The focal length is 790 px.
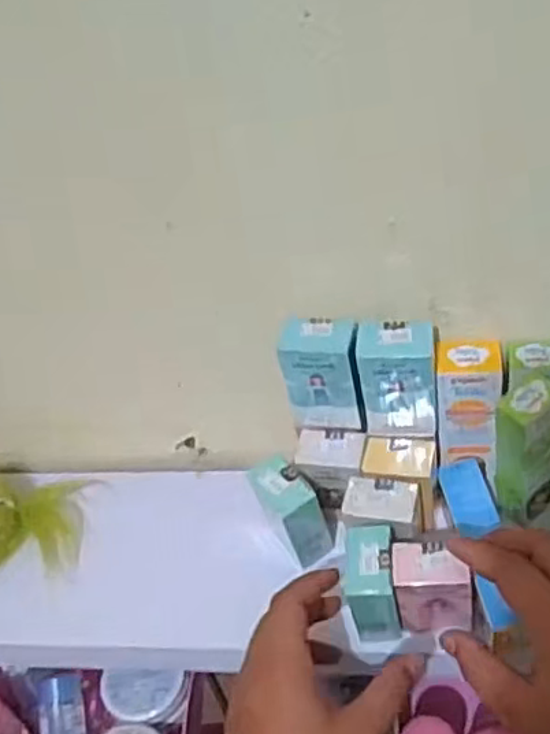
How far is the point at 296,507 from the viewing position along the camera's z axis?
513 mm

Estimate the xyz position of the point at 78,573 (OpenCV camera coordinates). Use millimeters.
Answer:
(-151, 160, 615)

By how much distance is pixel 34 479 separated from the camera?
64.7cm

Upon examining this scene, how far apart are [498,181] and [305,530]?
0.28m

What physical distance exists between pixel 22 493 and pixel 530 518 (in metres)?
0.39

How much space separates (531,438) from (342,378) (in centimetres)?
12.5

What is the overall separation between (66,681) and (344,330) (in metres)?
0.43

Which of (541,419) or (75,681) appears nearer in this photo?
(541,419)

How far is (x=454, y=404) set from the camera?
20.40 inches

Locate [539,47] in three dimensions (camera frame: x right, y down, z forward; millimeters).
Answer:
(180, -216, 536)

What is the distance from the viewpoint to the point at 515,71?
0.54 m

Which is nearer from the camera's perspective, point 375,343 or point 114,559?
point 375,343

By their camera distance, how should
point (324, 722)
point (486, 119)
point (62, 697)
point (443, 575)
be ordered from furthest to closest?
1. point (62, 697)
2. point (486, 119)
3. point (443, 575)
4. point (324, 722)

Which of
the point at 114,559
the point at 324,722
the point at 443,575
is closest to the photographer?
the point at 324,722

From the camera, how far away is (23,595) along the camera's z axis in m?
0.61

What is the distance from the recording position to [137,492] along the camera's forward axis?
0.64 metres

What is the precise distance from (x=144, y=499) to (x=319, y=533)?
6.34 inches

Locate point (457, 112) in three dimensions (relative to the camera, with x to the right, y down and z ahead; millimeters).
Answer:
(130, -179, 560)

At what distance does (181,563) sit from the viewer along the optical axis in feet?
1.98

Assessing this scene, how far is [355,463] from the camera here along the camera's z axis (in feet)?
1.76

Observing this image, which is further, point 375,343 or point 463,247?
point 463,247

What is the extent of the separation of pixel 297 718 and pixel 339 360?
0.21 metres

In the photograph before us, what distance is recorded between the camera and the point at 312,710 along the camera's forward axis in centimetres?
42.1
